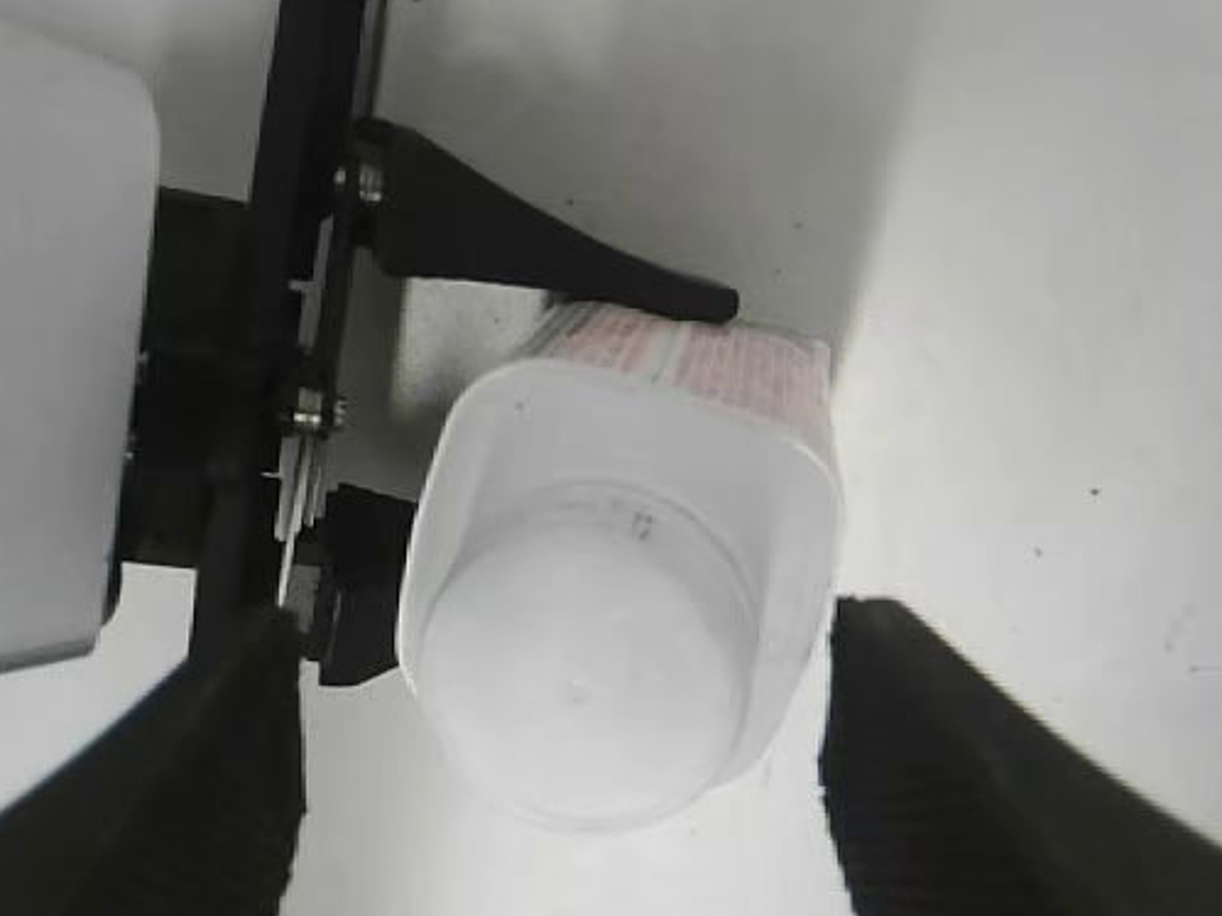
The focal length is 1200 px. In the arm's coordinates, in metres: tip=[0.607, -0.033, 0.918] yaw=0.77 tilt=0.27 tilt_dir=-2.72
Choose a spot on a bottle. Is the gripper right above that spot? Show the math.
Bottle: at (770, 422)
Where the gripper would land: (595, 631)
Error right in the image ≈ 0.016 m
Error up in the image ≈ 0.014 m
Image right, in the arm's axes = (cos(yaw), sin(yaw)) = (cos(0.77), sin(0.77)) = (0.718, 0.696)
Image up, in the arm's axes = (-sin(yaw), cos(yaw)) = (-0.696, 0.718)
Move = error right × image right + error up × image up = 0.016 × (0.718, 0.696) + 0.014 × (-0.696, 0.718) = (0.002, 0.021) m
New position = tip + move = (0.607, -0.033) + (0.002, 0.021) = (0.609, -0.012) m
Distance to move = √(0.002² + 0.021²) = 0.021 m
Lined up (within 0.02 m)? 0.021 ≥ 0.02, so no
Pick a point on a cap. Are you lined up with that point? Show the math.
Cap: at (579, 669)
Where the gripper would land: (595, 631)
Error right in the image ≈ -0.001 m
Error up in the image ≈ -0.006 m
Image right, in the arm's axes = (cos(yaw), sin(yaw)) = (cos(0.77), sin(0.77)) = (0.718, 0.696)
Image up, in the arm's axes = (-sin(yaw), cos(yaw)) = (-0.696, 0.718)
Move = error right × image right + error up × image up = -0.001 × (0.718, 0.696) + (-0.006) × (-0.696, 0.718) = (0.003, -0.005) m
New position = tip + move = (0.607, -0.033) + (0.003, -0.005) = (0.610, -0.038) m
Distance to move = √(0.003² + (-0.005)²) = 0.006 m
Lined up (within 0.02 m)? 0.006 < 0.02, so yes
